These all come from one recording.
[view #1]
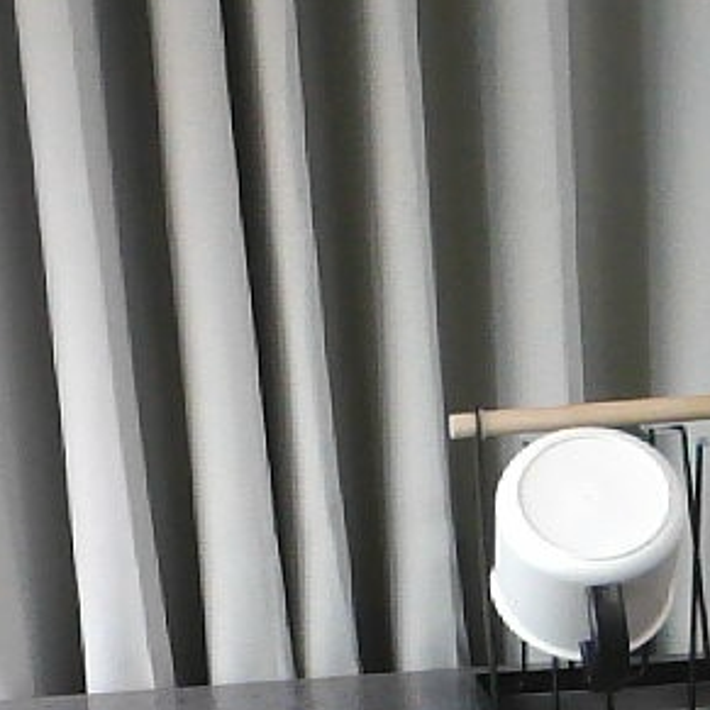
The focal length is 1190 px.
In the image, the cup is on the right.
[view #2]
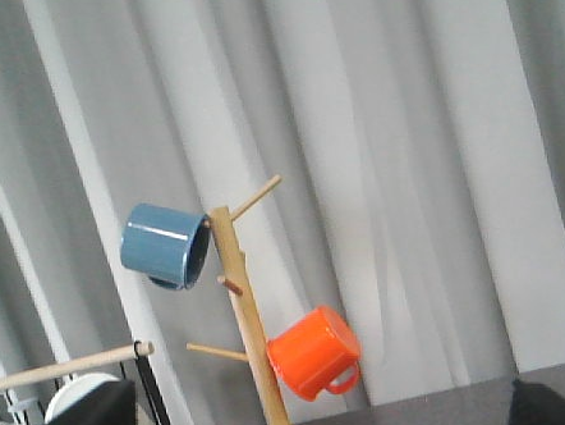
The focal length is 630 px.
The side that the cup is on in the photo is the left.
